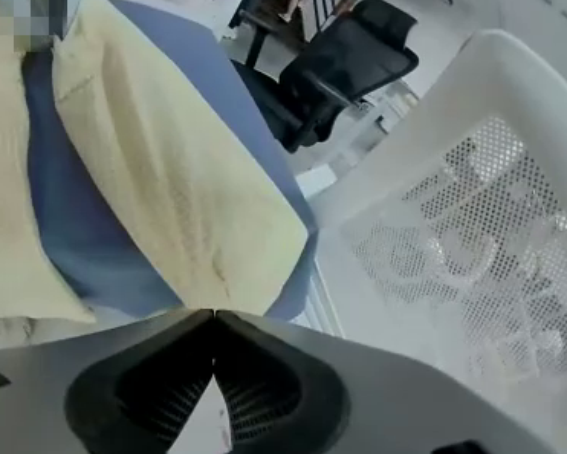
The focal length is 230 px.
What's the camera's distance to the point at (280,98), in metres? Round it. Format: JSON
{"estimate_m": 1.05}
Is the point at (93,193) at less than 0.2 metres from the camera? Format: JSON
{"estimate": true}
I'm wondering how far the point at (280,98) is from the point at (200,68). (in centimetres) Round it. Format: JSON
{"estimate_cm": 84}
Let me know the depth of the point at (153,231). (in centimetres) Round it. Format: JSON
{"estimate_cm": 15}
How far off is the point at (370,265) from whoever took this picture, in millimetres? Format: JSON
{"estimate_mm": 256}
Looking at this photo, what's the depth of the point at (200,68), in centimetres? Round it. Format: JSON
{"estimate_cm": 31}
